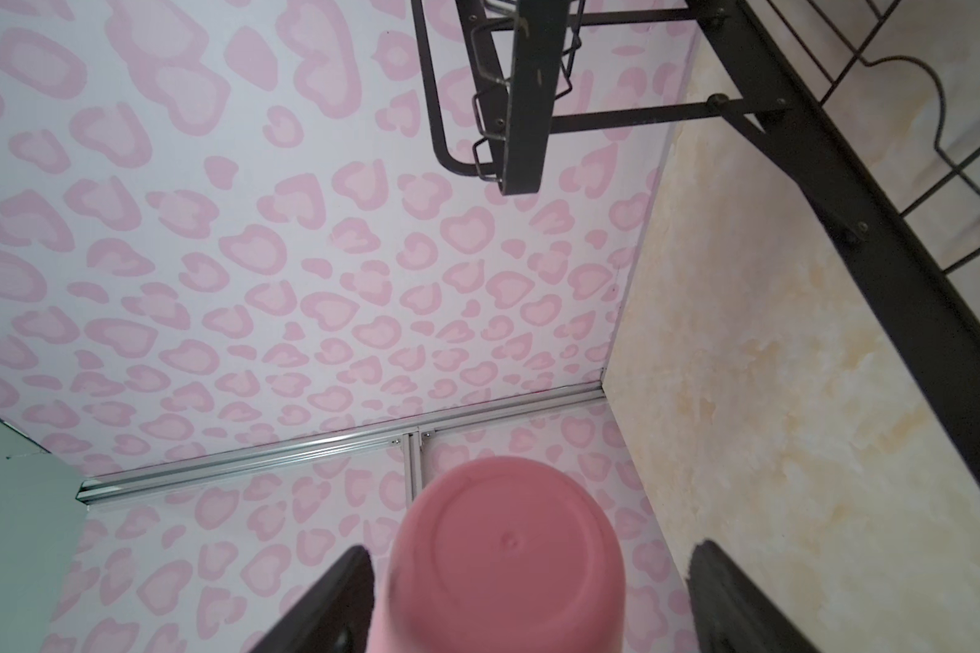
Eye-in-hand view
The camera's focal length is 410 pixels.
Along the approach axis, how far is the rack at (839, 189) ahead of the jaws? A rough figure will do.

~190 mm

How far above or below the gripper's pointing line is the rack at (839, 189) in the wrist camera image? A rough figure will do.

51 mm up

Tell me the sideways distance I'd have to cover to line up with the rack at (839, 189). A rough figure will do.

181 mm right

